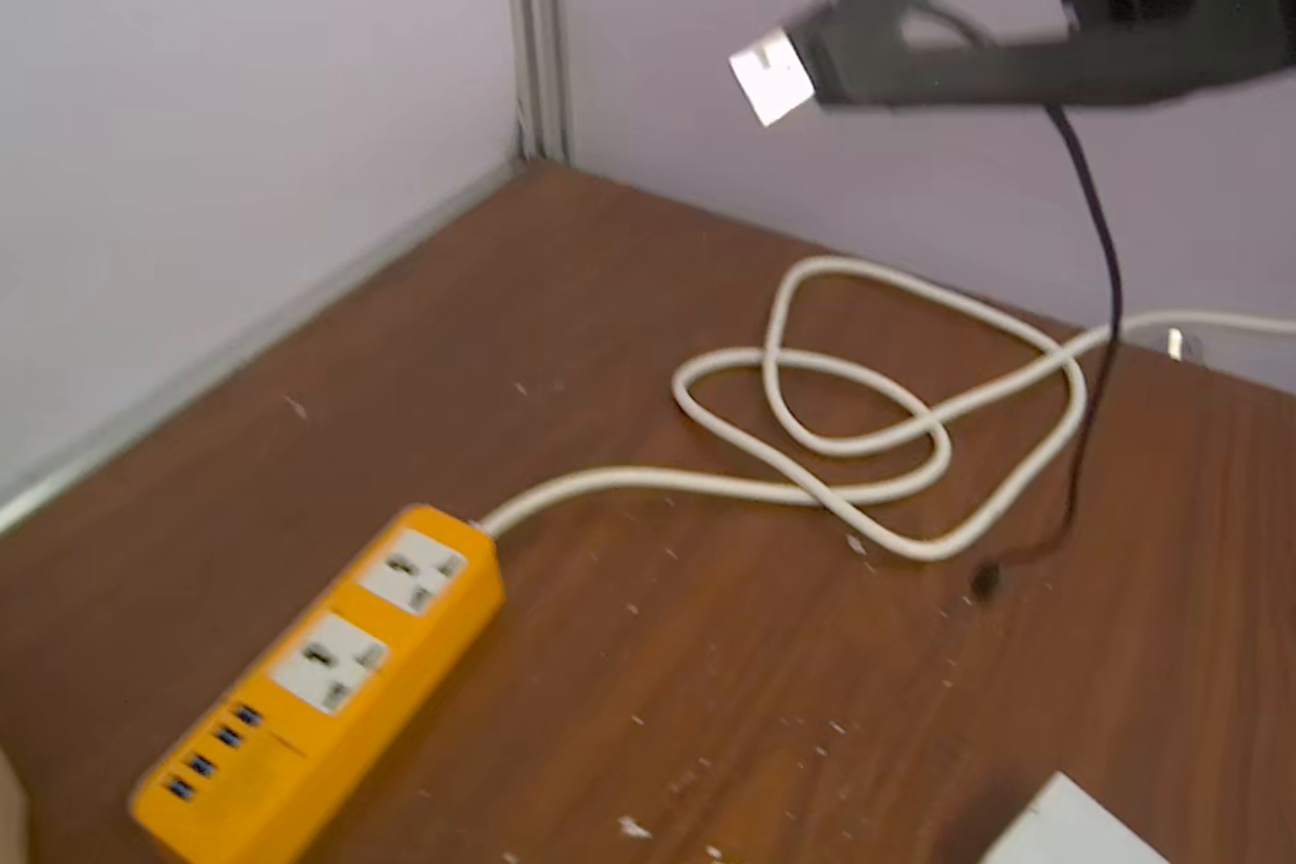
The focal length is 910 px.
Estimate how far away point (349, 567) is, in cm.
43.2
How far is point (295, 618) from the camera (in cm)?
41.2
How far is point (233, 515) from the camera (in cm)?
45.9
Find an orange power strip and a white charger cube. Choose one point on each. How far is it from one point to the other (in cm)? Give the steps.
Orange power strip: at (256, 778), depth ≈ 32.5 cm
White charger cube: at (1066, 845), depth ≈ 30.7 cm
Offset across the image ≈ 28.0 cm
Depth offset = 32.5 − 30.7 = 1.8 cm
Straight-line distance = √(offset across the image² + depth offset²) = √(28.0² + 1.8²) = 28.1 cm
